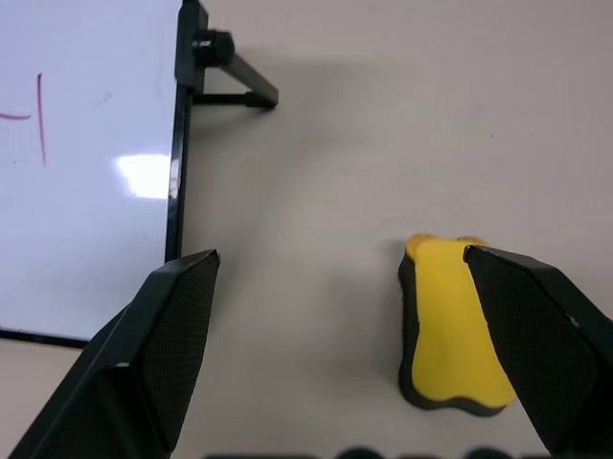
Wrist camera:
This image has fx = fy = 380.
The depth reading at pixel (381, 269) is 0.199 m.
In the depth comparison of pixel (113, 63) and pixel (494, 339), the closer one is pixel (494, 339).
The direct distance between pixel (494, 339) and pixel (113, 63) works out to 0.170 m.
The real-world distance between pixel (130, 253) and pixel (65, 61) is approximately 0.088 m.
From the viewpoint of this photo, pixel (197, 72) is 0.148 m away.
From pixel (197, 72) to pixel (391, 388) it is 0.168 m.
